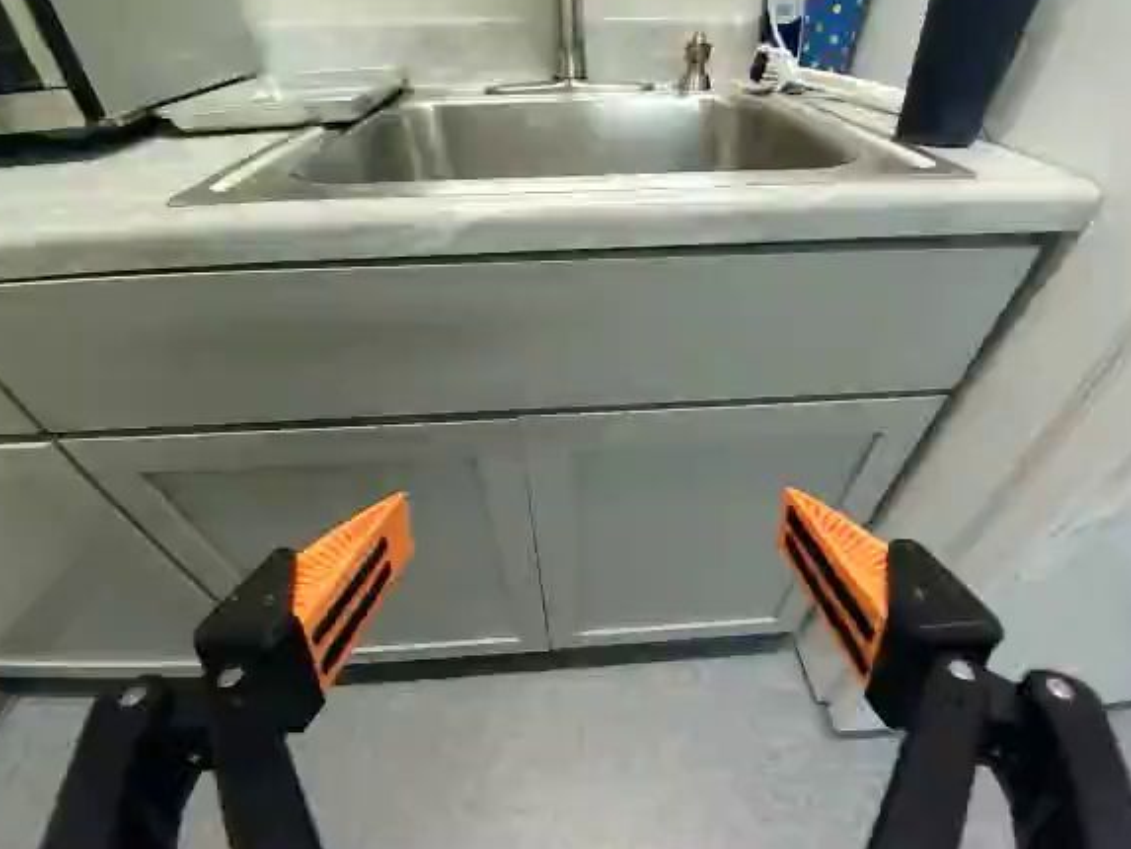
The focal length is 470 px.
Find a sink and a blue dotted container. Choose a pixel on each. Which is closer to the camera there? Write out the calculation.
Sink: pixel (573, 141), depth ≈ 72.5 cm
Blue dotted container: pixel (835, 20), depth ≈ 63.0 cm
Comparison: 63.0 < 72.5
Closer to the camera: blue dotted container
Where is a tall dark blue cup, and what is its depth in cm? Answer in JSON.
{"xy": [980, 28], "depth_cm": 37.7}
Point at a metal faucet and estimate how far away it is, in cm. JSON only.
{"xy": [567, 2], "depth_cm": 65.2}
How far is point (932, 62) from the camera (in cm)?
41.0
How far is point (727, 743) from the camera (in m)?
0.795
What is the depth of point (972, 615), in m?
0.108
